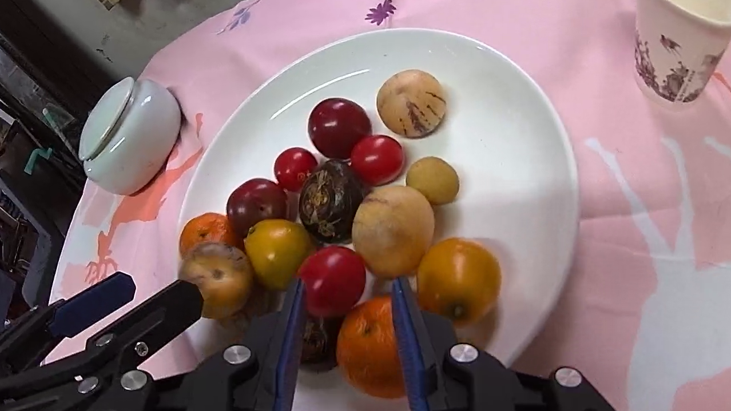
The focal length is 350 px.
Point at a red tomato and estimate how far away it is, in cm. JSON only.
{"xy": [376, 159], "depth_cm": 19.4}
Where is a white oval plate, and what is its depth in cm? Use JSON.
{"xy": [503, 136], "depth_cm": 18.6}
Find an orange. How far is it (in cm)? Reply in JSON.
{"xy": [366, 345], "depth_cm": 13.6}
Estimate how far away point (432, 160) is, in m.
0.179
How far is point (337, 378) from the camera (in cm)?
16.7
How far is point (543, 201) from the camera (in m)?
0.153
